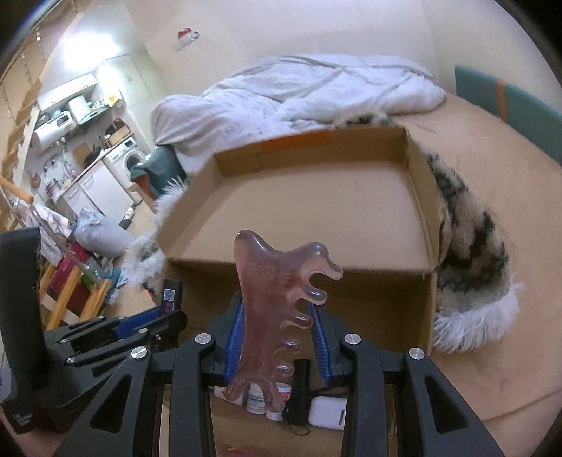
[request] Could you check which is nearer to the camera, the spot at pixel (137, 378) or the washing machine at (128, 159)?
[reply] That would be the spot at pixel (137, 378).
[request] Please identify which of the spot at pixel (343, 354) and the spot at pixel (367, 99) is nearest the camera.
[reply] The spot at pixel (343, 354), by the look of it.
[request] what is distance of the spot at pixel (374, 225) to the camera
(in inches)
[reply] It's 7.0 inches away.
